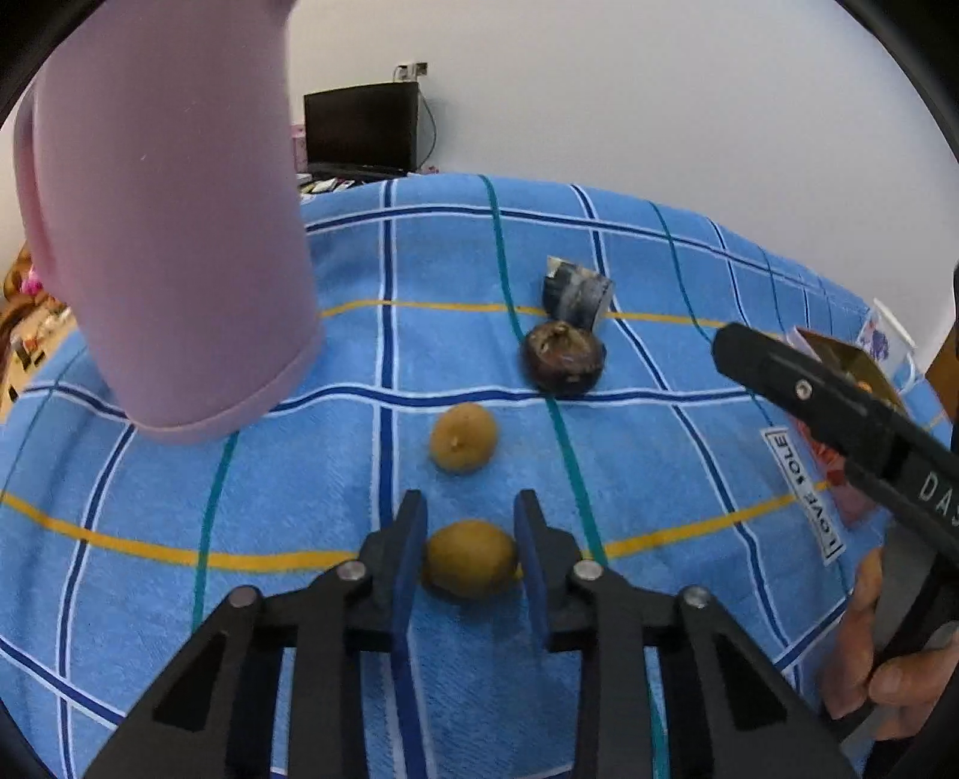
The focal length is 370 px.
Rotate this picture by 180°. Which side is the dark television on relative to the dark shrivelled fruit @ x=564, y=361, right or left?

right

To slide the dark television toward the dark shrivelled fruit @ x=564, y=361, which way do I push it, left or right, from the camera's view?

right

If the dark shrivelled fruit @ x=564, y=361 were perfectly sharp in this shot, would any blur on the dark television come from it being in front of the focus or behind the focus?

behind the focus

